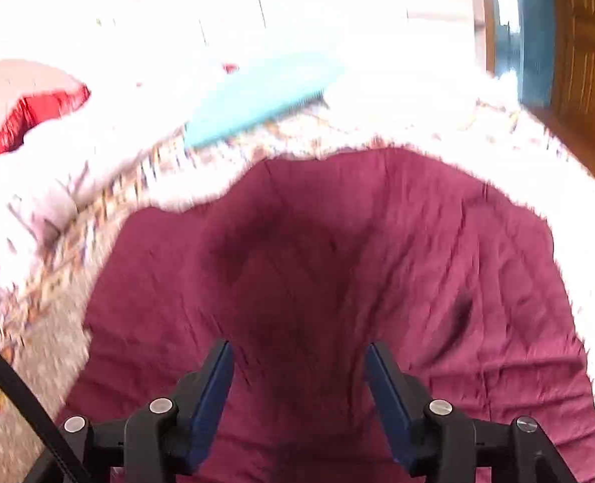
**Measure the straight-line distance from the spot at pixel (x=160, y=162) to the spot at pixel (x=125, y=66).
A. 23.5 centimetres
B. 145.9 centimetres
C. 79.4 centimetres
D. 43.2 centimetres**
B

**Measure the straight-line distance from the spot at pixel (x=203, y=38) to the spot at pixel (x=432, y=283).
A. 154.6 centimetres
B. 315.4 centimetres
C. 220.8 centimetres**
C

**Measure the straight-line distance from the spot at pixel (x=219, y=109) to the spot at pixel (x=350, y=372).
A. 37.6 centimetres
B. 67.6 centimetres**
B

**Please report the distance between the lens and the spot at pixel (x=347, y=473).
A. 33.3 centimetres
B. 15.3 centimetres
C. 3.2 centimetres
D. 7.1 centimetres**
B

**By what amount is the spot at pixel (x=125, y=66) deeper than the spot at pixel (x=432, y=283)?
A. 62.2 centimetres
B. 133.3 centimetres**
B

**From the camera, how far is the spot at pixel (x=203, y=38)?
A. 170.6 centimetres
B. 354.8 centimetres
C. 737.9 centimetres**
A

